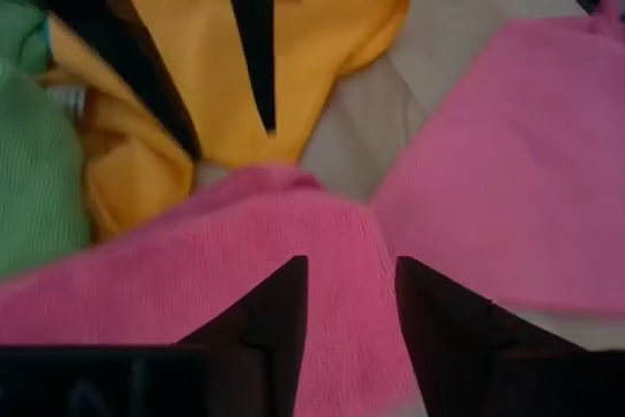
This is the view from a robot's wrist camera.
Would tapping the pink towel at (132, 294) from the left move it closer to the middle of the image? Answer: Yes
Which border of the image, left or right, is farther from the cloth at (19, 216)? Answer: Right
